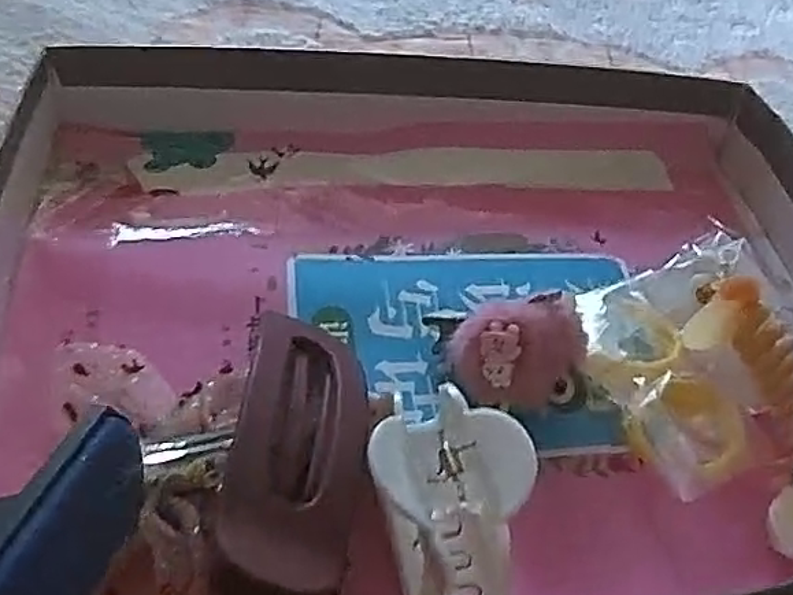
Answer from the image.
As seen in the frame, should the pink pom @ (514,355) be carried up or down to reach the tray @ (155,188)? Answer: up
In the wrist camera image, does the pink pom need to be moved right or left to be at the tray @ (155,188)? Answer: left
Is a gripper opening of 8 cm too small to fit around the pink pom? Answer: no
